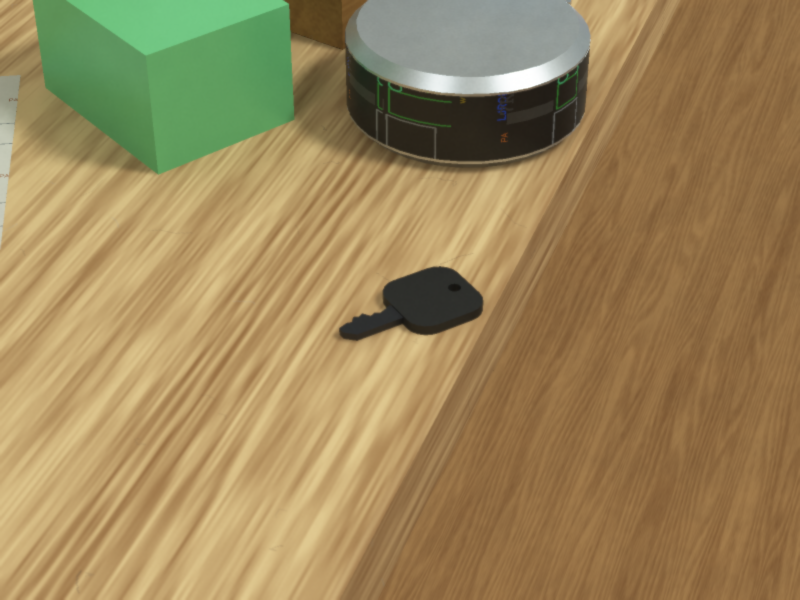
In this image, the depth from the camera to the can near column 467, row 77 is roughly 54.9 centimetres.
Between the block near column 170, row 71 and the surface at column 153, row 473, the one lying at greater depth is the block near column 170, row 71.
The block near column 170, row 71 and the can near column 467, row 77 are 9.7 centimetres apart.
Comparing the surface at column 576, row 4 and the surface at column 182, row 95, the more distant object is the surface at column 576, row 4.
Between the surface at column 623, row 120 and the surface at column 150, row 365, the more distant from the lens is the surface at column 623, row 120.
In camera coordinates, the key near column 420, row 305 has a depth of 50.2 centimetres.
